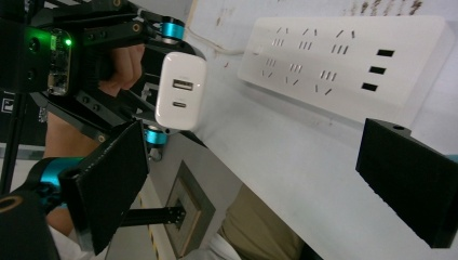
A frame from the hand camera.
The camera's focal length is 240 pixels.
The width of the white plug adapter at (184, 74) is 27 millimetres.
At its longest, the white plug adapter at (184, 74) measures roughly 47 millimetres.
